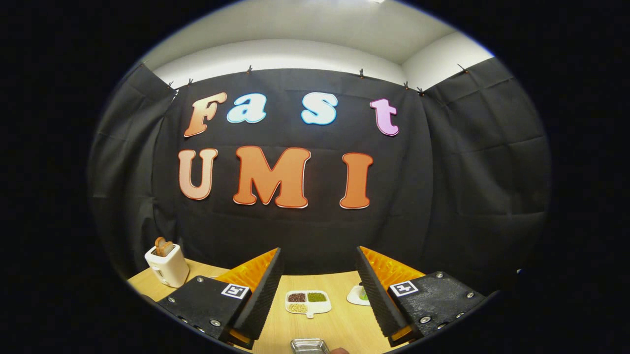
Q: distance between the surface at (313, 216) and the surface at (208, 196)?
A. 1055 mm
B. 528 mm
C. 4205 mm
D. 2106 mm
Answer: B
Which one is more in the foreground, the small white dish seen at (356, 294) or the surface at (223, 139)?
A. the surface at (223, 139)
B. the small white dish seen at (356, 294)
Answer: B
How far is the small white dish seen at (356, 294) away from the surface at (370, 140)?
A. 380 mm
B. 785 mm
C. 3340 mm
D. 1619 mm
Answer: B
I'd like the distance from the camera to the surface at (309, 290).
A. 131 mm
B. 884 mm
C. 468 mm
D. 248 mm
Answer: C
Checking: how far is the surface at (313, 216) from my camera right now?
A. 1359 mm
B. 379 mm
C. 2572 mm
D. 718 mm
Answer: D
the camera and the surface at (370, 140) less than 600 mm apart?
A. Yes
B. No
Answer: B
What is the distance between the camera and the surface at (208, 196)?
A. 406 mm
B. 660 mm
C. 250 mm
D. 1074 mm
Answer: B
